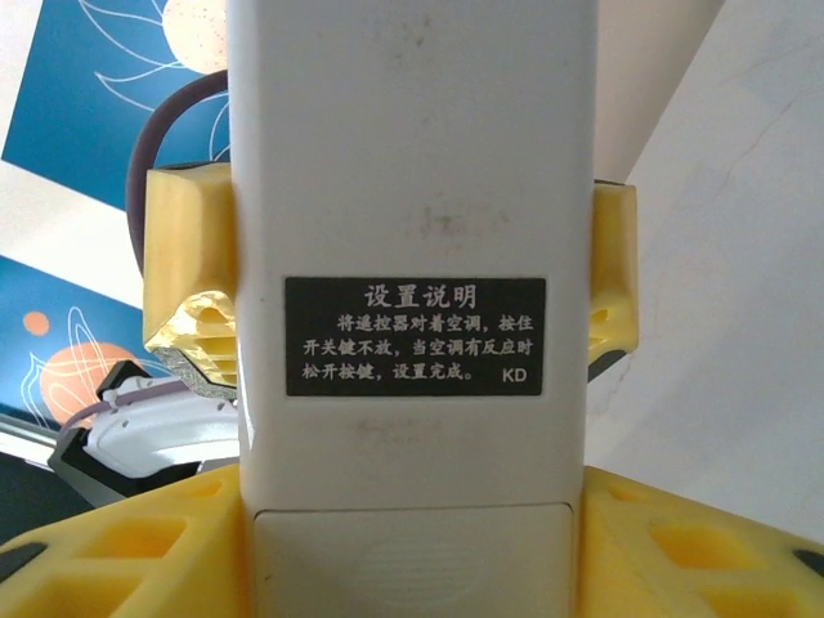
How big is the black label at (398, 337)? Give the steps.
True size ~ 3.7 cm
Endpoints: (286, 337), (542, 337)
Size in the image = 542 - 286 = 256 px
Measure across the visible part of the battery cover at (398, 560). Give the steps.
True size ~ 4.9 cm
Endpoints: (254, 560), (573, 560)
Size in the image = 573 - 254 = 319 px
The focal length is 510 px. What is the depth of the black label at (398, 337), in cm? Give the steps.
Depth = focal length * true size / size in the image = 510 * 3.7 / 256 = 7.4 cm
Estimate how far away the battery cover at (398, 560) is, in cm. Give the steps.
Depth = focal length * true size / size in the image = 510 * 4.9 / 319 = 7.8 cm
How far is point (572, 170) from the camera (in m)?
0.074
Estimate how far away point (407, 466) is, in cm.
7.6
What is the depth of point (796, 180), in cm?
40.2
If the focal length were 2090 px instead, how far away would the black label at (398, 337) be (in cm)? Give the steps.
Depth = focal length * true size / size in the image = 2090 * 3.7 / 256 = 30.2 cm
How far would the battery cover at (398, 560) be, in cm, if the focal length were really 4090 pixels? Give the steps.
Depth = focal length * true size / size in the image = 4090 * 4.9 / 319 = 62.8 cm
